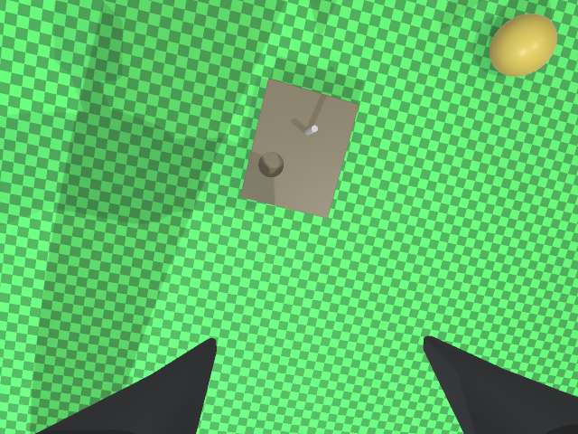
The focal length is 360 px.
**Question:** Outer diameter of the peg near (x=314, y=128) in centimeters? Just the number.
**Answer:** 0.4

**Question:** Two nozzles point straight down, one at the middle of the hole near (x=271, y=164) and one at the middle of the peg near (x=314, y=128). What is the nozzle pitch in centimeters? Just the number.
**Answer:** 3.6

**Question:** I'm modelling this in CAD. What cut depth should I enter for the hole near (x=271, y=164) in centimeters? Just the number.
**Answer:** 0.9

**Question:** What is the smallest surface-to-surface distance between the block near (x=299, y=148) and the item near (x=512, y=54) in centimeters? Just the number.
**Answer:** 11.1

